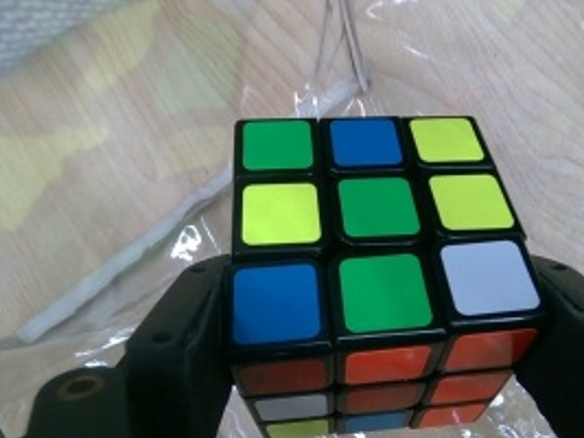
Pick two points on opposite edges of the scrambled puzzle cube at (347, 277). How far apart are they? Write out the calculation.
Physical span ≈ 5.6 cm
Edges: (225, 279), (533, 276)
Apparent span = √((533 - 225)² + (279 - 276)²) = 308 px
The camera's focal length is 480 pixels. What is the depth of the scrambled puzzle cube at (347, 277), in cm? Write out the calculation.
Distance = focal length · physical span / apparent span = 480 · 5.6 / 308 = 8.7 cm
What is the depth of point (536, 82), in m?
0.217
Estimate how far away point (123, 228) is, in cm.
22.0
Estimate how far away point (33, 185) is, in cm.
22.3
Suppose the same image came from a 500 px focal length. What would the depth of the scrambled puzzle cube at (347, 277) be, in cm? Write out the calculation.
Distance = focal length · physical span / apparent span = 500 · 5.6 / 308 = 9.1 cm
